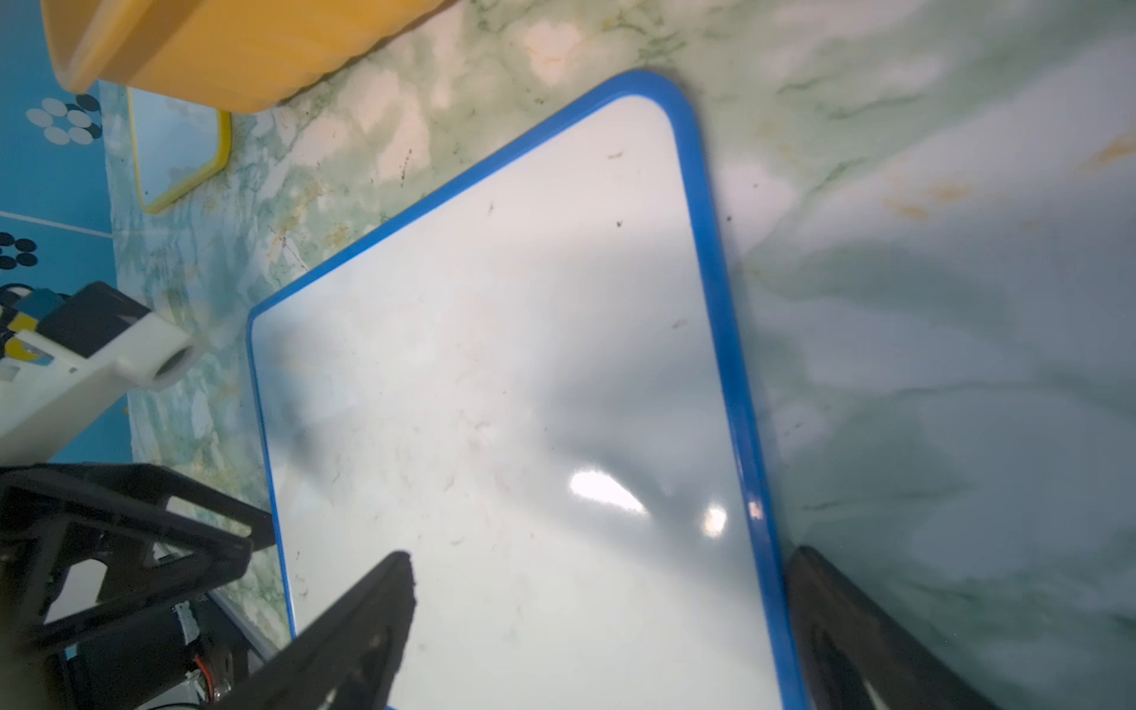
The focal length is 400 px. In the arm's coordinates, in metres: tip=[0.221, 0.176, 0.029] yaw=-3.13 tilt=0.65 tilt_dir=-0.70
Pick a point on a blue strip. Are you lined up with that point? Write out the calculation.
Blue strip: pixel (641, 82)
Going straight down, the gripper lands at: (631, 527)
Error right in the picture ~ 0.002 m
Error up in the picture ~ 0.118 m
Picture right, in the arm's axes = (cos(yaw), sin(yaw)) = (cos(-3.13), sin(-3.13)) = (-1.000, -0.012)
Picture up, in the arm's axes = (-sin(yaw), cos(yaw)) = (0.012, -1.000)
Move = error right * picture right + error up * picture up = 0.002 * (-1.000, -0.012) + 0.118 * (0.012, -1.000) = (-0.001, -0.118) m
Target = tip + move = (0.221, 0.176) + (-0.001, -0.118) = (0.220, 0.058) m
Length of the move = sqrt((-0.001)**2 + (-0.118)**2) = 0.118 m
Lined up (within 0.02 m)? 0.118 >= 0.02, so no
